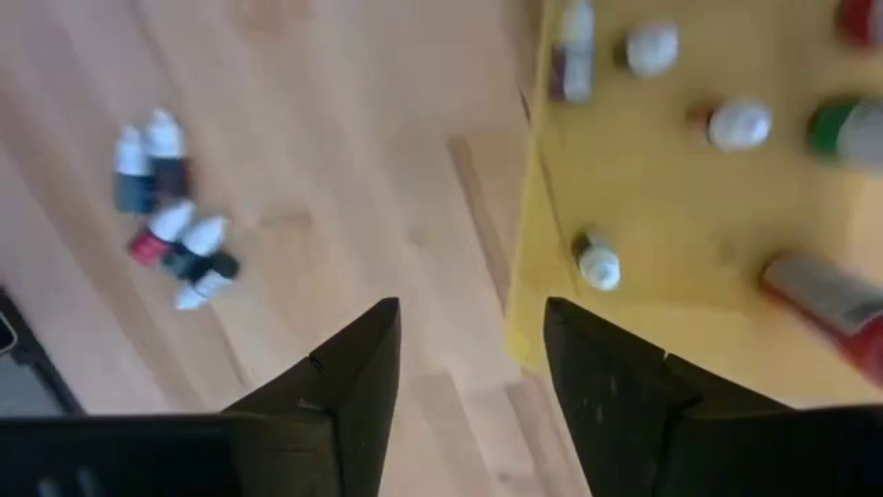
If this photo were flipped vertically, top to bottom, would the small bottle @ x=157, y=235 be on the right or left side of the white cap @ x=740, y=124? Left.
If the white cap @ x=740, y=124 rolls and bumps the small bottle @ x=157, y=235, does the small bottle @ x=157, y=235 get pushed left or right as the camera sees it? Left.
